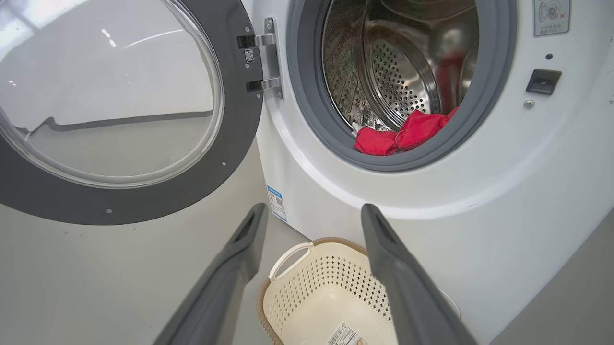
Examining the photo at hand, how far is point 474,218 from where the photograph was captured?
0.300m

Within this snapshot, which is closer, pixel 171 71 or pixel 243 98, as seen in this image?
pixel 171 71

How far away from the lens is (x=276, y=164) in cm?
60.0

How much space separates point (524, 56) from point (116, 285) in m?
0.903

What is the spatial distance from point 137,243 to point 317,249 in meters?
0.596

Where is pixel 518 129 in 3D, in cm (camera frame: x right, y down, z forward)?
(22.8, -4.4, 24.4)

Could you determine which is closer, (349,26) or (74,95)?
(74,95)

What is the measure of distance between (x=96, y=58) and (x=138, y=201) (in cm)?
21.4

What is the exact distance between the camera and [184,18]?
0.336m

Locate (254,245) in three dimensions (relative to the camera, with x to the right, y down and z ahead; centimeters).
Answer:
(-1.7, 2.6, 8.1)

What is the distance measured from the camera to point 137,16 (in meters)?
0.310

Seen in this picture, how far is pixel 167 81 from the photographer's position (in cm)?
36.9

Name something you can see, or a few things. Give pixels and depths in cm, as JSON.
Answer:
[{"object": "door hinge", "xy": [273, 63], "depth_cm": 46.0}, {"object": "clothes", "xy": [403, 136], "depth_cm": 39.0}]

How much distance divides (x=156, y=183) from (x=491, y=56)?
0.487 metres

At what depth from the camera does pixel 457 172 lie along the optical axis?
0.310m

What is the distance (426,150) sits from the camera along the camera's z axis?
0.325 meters

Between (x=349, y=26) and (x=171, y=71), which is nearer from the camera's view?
(x=171, y=71)

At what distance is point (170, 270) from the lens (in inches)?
24.64
